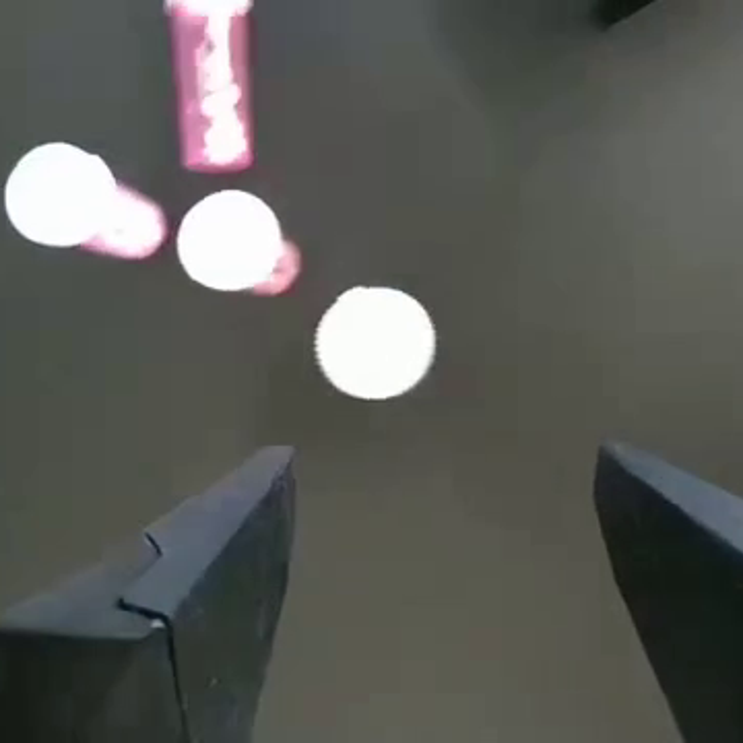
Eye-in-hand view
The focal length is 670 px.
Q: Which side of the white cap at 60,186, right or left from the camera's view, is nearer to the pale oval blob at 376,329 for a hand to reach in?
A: right
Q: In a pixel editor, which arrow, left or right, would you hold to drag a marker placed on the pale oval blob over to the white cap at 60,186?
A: left
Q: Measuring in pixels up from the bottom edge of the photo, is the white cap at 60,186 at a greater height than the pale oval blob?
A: yes
